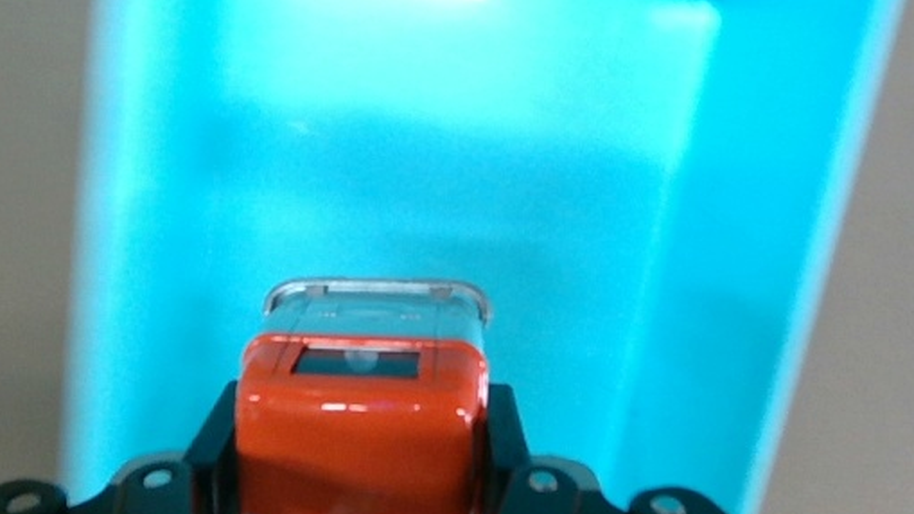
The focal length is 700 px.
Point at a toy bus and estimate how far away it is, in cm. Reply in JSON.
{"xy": [361, 396], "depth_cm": 12.4}
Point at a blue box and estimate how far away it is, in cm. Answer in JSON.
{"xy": [577, 90], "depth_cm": 31.9}
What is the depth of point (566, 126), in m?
0.322
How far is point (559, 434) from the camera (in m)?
0.346
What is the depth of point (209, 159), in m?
0.312
